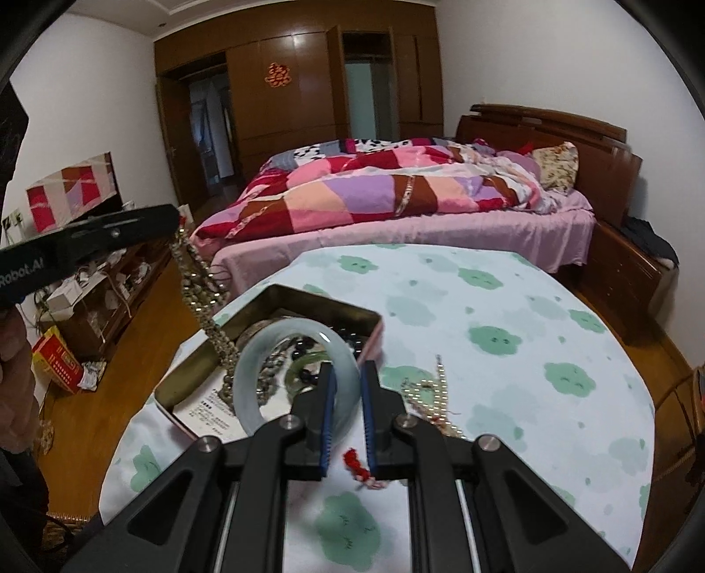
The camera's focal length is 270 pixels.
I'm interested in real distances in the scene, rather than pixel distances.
the spot at pixel 353,91 to the spot at pixel 296,165 dist - 271.0 centimeters.
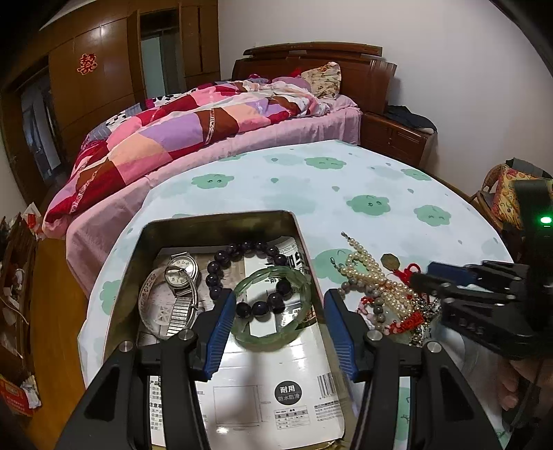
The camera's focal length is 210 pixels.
the spot at pixel 151,129 to the spot at pixel 446,184 dist - 209.0 centimeters.
